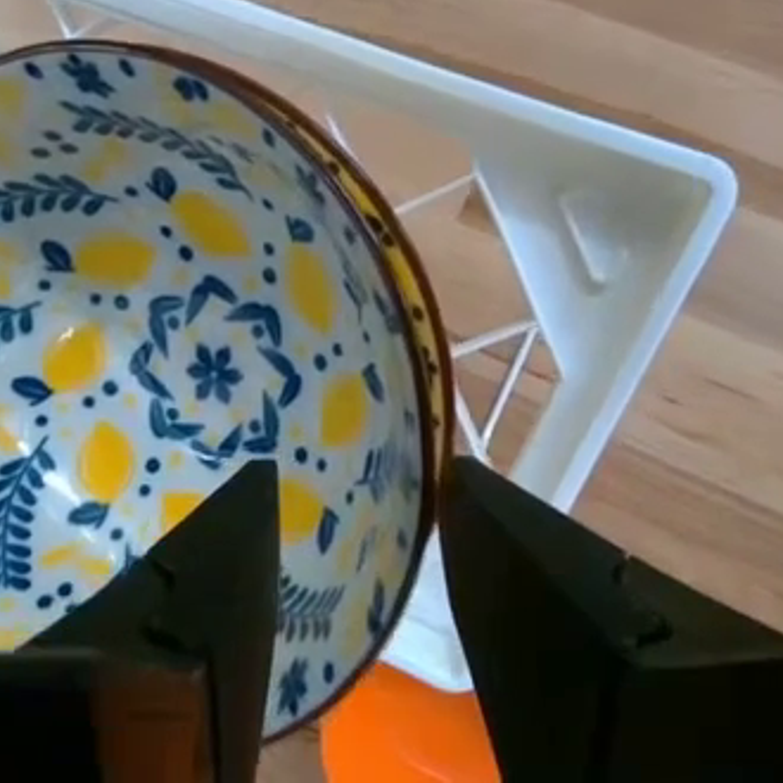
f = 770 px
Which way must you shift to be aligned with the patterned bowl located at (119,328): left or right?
With the gripper as reference, the patterned bowl located at (119,328) sits to the left.

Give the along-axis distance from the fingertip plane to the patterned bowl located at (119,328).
The axial distance from the jaws to the patterned bowl located at (119,328) is 69 millimetres.

